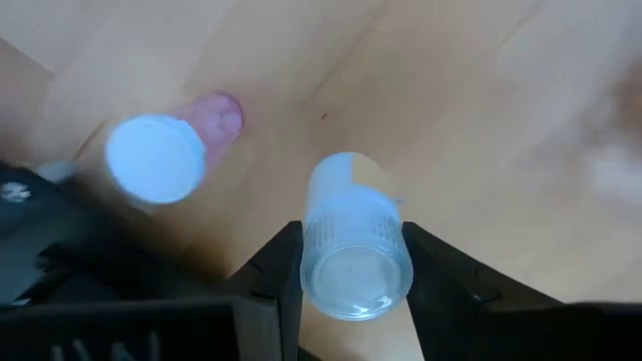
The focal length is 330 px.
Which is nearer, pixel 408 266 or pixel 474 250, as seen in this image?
pixel 408 266

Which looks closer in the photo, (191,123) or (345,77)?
(191,123)

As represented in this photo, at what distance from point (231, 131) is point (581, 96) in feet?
0.512

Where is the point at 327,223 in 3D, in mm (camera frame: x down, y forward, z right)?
(11, 94, 1)

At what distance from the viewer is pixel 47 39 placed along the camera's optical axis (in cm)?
14.6

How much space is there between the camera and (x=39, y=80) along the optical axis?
0.154 metres

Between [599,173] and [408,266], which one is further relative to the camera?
[599,173]

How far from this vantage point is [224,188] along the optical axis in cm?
17.2

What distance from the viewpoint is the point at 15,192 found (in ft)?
0.467

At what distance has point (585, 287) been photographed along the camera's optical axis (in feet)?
0.612

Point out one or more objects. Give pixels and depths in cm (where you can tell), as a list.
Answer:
- clear bottle (353, 241)
- pink bottle (172, 150): 9.5 cm

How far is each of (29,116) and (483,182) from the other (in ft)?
0.758

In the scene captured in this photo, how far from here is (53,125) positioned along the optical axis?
0.536ft

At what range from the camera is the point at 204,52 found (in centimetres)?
14.5

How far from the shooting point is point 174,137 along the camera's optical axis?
93mm

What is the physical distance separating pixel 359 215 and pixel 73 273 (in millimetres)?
140

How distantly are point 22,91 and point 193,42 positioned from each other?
0.300 feet

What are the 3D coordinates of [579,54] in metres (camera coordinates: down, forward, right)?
(-0.055, 0.137, 0.109)
